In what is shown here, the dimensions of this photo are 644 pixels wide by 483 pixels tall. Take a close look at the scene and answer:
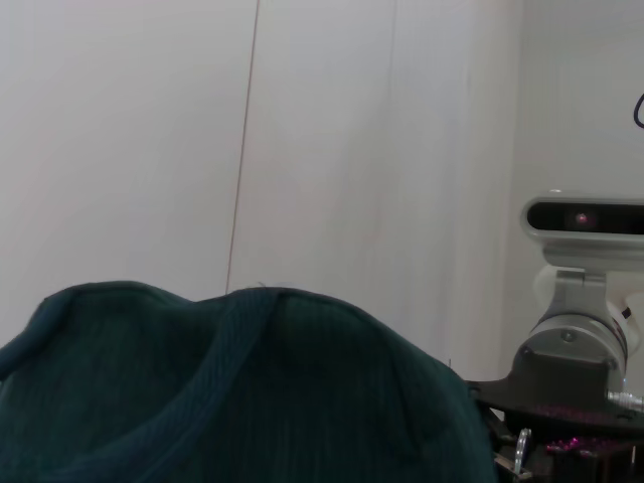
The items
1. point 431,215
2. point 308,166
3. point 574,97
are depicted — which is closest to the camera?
point 308,166

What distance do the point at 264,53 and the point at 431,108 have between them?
51.3 centimetres

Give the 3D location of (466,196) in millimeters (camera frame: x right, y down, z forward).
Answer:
(332, -104, 1348)

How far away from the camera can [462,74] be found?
131.7cm

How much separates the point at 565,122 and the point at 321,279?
40.82 inches

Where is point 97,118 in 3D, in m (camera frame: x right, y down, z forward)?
(-0.197, -0.114, 0.557)

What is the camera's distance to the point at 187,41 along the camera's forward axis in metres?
0.650

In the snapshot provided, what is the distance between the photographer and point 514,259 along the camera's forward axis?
160.0 centimetres

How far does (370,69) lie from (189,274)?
0.503 m

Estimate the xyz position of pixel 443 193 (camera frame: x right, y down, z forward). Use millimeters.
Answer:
(259, -102, 1240)

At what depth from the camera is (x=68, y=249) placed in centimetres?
53.5

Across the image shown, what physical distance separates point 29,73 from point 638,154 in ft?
4.682

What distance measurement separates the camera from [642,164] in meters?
1.494

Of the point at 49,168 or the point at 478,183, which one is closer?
the point at 49,168

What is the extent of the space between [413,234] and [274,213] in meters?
0.416

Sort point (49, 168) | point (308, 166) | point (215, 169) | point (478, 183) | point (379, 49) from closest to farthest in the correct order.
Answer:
point (49, 168), point (215, 169), point (308, 166), point (379, 49), point (478, 183)

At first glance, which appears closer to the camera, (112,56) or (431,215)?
(112,56)

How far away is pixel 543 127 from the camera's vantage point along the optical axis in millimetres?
1624

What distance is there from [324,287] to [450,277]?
48.5 cm

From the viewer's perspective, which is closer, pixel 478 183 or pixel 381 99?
pixel 381 99

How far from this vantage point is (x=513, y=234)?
1.611m

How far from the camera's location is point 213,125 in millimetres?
683

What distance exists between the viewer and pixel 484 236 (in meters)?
1.459
